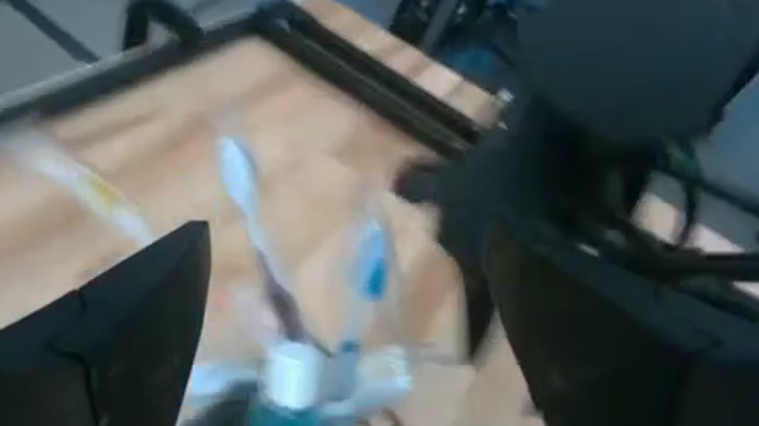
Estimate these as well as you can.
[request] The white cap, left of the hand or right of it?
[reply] left
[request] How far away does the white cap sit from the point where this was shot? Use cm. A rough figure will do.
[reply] 23 cm
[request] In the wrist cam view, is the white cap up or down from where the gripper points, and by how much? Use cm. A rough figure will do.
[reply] down: 12 cm
